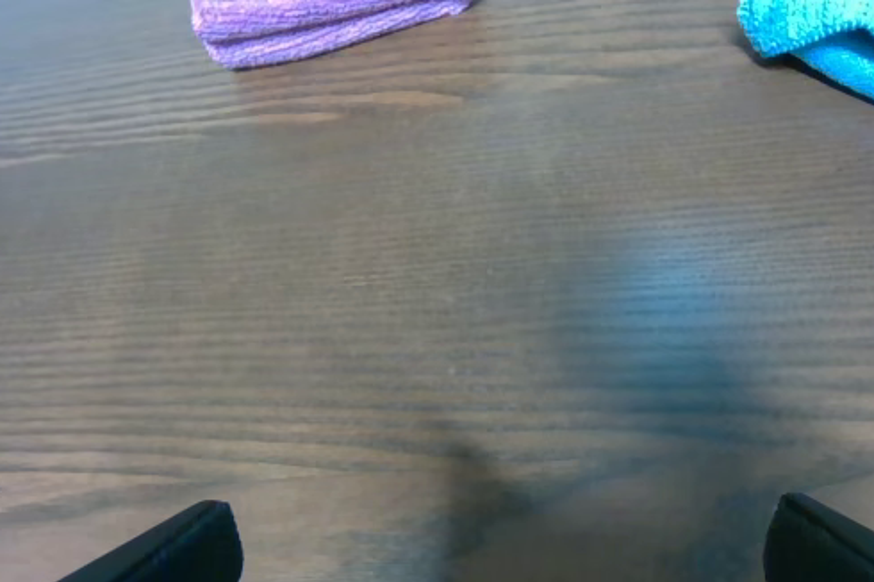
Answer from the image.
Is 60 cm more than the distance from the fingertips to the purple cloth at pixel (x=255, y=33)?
Yes.
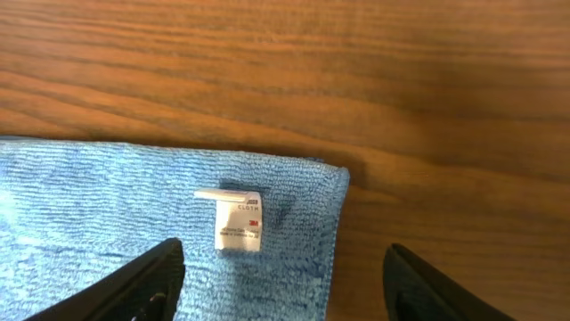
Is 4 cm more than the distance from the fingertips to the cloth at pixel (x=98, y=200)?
No.
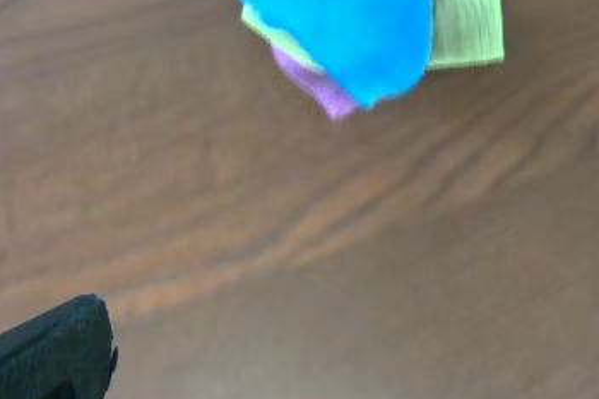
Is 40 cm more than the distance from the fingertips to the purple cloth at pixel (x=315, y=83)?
Yes.
